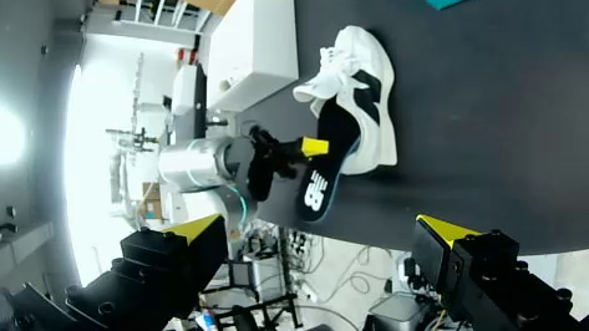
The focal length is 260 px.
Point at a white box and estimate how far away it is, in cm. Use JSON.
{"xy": [252, 64], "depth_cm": 60.6}
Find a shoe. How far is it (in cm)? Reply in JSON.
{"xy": [358, 75], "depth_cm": 45.4}
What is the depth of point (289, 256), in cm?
195.6
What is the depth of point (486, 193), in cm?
32.7
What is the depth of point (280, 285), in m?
1.894
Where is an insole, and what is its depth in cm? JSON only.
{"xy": [338, 126], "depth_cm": 43.6}
